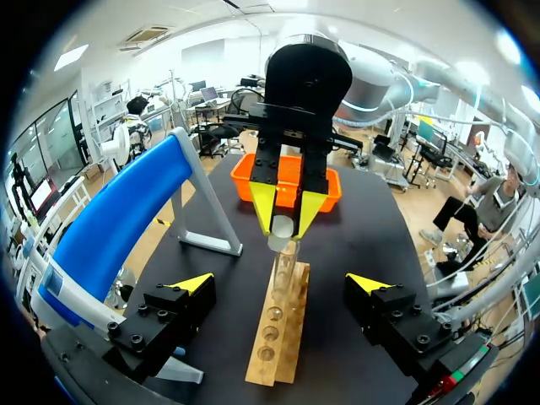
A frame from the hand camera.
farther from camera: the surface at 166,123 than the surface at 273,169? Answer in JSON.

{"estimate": true}

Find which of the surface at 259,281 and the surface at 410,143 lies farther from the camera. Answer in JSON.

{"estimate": "surface at 410,143"}

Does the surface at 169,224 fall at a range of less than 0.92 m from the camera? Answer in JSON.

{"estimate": false}

